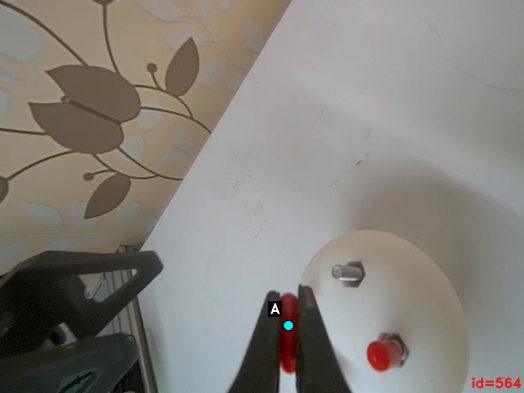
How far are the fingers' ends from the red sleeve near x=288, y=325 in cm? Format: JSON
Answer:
{"estimate_cm": 2.1}
